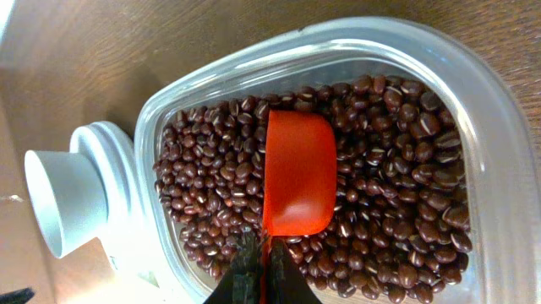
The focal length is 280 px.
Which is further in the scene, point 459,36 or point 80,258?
point 80,258

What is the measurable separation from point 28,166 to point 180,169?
0.292m

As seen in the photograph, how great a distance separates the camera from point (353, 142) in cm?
10.8

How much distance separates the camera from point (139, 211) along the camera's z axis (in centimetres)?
29.2

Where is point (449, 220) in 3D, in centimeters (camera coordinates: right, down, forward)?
(6.2, 2.4, 9.2)

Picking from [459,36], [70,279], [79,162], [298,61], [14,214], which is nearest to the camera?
[298,61]

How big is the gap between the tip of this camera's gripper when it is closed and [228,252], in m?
0.049

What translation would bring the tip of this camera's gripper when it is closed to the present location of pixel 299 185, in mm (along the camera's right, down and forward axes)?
(11, -23, 4)

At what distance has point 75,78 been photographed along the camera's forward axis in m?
0.408

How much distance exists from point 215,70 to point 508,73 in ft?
0.370

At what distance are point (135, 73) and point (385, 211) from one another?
0.923 ft

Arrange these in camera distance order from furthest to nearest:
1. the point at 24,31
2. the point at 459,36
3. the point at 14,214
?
the point at 14,214
the point at 24,31
the point at 459,36

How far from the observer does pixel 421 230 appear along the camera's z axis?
9.7cm

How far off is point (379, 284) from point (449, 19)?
0.114 m

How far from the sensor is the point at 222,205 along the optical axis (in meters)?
0.134

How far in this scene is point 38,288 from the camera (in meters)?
0.922

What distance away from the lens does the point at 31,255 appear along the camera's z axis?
0.905 metres

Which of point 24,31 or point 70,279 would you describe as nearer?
point 24,31

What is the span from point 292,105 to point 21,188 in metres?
1.137

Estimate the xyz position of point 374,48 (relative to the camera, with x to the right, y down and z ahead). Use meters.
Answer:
(0.026, -0.025, 0.065)

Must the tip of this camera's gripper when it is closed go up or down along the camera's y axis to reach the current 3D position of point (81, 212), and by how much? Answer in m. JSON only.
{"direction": "down", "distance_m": 0.026}

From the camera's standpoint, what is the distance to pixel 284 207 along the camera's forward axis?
98 millimetres

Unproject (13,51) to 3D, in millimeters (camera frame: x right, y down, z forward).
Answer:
(-595, -233, 638)

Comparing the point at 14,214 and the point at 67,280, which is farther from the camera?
the point at 14,214

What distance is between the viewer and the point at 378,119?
0.099 meters

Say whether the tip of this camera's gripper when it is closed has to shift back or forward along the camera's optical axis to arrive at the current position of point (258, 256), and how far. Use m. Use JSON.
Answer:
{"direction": "back", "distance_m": 0.017}

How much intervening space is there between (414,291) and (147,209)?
0.136 metres
